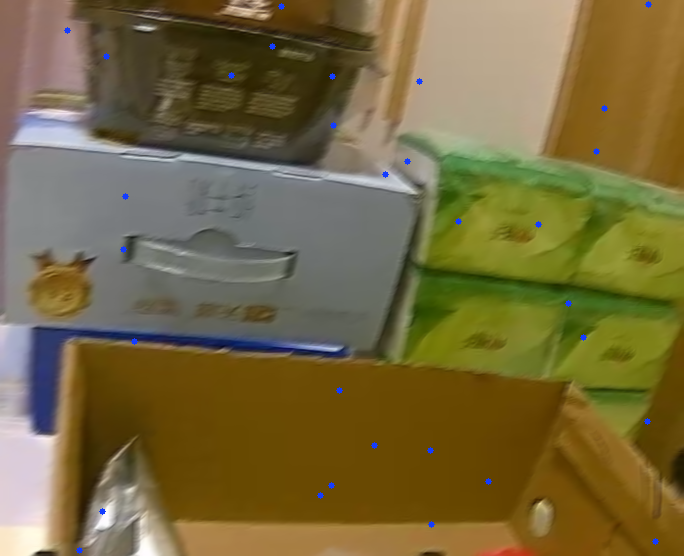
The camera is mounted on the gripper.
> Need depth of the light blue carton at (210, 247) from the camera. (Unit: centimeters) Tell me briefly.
45.8 cm, roughly.
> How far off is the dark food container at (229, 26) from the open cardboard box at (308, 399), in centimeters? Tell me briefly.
roughly 22.1 cm
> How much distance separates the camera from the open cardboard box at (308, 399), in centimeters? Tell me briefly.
I'd say 41.8 cm.
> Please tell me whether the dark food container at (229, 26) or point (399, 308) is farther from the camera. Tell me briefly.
point (399, 308)
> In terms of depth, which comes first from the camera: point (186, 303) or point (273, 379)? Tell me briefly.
Should be point (273, 379).
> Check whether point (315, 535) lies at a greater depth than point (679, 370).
no
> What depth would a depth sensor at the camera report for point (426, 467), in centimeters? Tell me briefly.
46.9 cm or so.
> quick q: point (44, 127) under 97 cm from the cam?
yes
